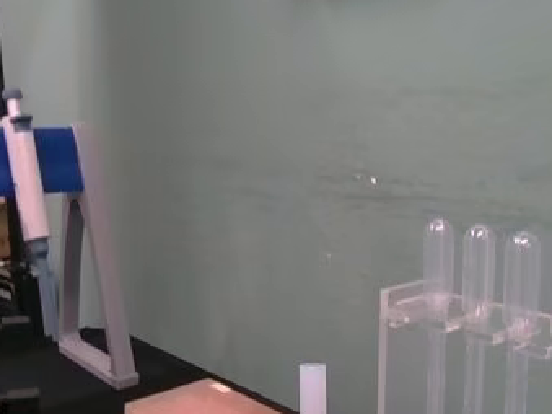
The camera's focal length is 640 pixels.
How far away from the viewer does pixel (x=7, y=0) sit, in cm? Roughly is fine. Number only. 170
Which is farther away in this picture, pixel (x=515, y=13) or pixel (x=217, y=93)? pixel (x=217, y=93)
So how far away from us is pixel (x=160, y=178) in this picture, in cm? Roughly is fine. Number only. 123
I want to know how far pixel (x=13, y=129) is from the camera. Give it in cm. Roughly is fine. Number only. 60
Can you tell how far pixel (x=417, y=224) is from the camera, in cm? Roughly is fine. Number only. 79
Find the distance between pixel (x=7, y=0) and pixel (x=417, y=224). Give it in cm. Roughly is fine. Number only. 138
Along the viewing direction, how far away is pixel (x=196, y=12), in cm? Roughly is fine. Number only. 109
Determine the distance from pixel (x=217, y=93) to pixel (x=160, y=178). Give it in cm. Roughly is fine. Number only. 24
